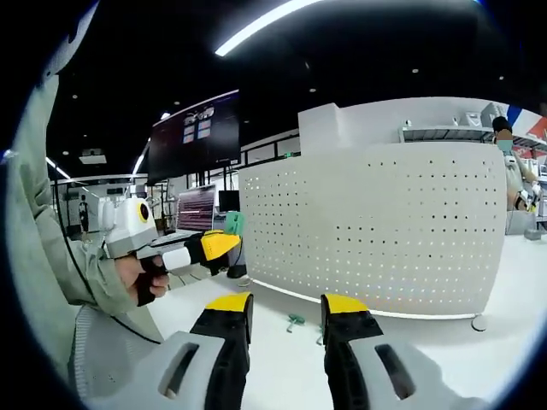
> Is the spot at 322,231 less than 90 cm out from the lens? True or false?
True
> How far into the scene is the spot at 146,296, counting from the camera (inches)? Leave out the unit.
6.7
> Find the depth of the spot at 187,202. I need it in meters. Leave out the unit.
0.873
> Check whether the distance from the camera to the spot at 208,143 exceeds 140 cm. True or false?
False
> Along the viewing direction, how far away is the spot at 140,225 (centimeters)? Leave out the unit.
16.9
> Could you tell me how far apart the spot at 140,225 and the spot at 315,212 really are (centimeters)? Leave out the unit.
34.2
